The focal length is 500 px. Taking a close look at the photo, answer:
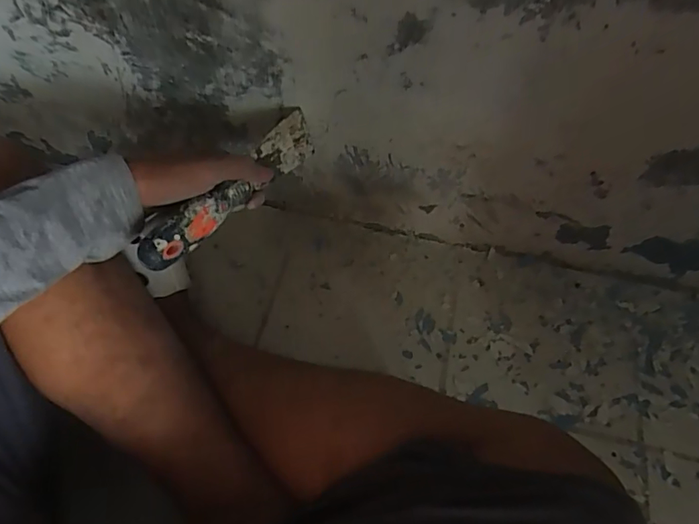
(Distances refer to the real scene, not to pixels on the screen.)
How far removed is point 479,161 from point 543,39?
0.452ft

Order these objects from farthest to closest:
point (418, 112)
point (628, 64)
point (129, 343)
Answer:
1. point (418, 112)
2. point (129, 343)
3. point (628, 64)

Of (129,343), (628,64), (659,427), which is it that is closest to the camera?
(628,64)

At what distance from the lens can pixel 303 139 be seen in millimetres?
491

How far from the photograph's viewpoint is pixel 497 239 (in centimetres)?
58.9

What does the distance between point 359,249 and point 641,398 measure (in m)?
0.35

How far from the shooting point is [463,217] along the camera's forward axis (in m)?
0.57

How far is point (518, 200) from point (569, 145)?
8.8 cm

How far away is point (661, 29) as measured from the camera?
33.8 cm

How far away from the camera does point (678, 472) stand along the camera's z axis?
48.5cm

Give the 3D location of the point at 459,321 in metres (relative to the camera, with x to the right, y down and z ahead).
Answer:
(0.124, 0.068, 0.566)

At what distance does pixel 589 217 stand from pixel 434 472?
0.34 meters

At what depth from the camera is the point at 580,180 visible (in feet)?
1.55

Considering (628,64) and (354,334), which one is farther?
(354,334)

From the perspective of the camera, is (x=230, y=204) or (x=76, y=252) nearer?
(x=76, y=252)

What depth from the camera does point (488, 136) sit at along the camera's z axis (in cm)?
45.4

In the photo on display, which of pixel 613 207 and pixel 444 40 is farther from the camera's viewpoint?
pixel 613 207

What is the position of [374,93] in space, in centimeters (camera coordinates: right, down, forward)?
(2.2, -15.1, 44.6)

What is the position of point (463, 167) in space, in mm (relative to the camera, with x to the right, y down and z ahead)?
(114, -95, 497)

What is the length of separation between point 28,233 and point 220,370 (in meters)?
0.18

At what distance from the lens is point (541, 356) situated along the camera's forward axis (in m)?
0.55

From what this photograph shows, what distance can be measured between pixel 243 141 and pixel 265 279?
0.16 m

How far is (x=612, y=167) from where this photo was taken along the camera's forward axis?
0.45 meters
